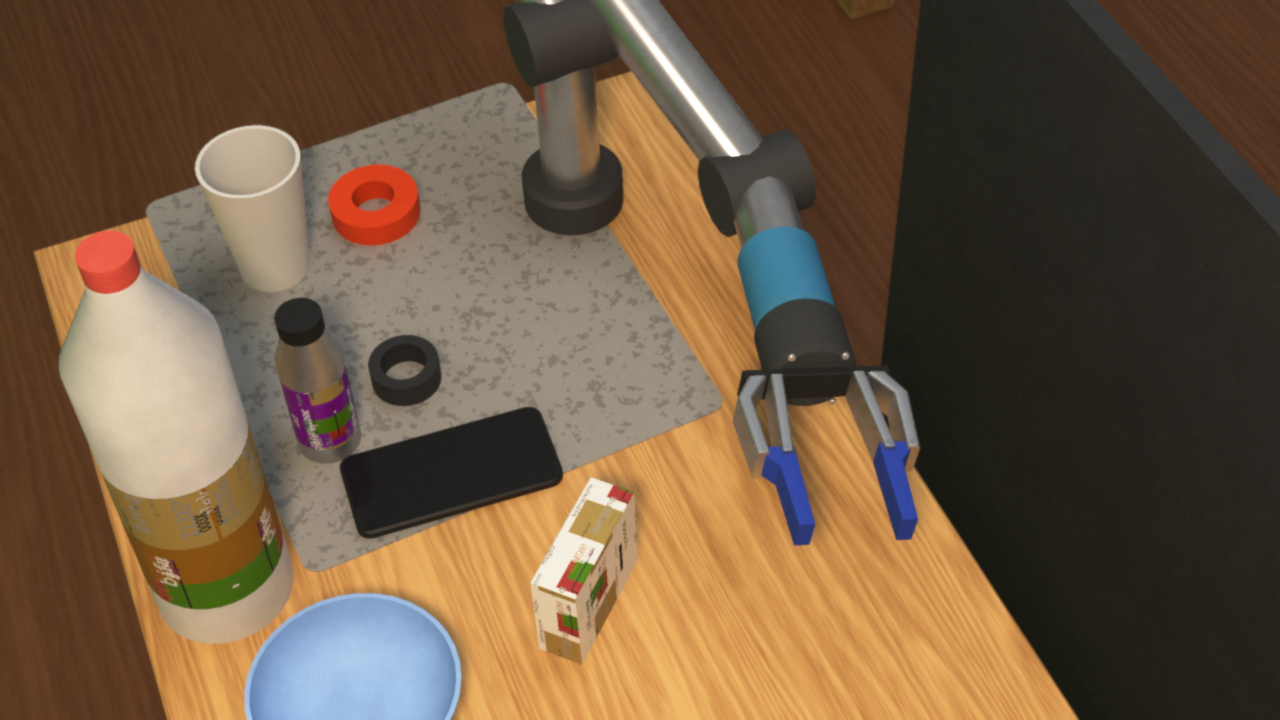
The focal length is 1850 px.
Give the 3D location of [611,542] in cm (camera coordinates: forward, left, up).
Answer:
(112.2, 1.7, -11.1)

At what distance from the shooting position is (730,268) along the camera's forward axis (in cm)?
135.7

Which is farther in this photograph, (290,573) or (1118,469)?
(1118,469)

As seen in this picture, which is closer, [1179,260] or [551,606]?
[551,606]

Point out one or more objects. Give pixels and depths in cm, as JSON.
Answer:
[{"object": "cup", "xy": [262, 217], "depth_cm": 128.5}]

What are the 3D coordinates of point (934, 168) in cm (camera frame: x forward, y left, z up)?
(167.6, -26.7, 17.3)

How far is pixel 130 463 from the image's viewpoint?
1.020 meters

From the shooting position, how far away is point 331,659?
114.0 cm

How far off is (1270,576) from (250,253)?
2.540 ft

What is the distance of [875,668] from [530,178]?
18.09 inches

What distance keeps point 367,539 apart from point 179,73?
166.9 centimetres

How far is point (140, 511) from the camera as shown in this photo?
105.8 centimetres

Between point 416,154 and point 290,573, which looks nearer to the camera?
point 290,573

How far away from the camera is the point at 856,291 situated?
239.3cm

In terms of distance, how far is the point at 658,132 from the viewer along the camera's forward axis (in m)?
1.453

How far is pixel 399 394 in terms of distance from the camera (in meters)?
1.271

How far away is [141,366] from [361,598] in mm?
230

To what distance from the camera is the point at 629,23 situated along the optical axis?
124.9cm
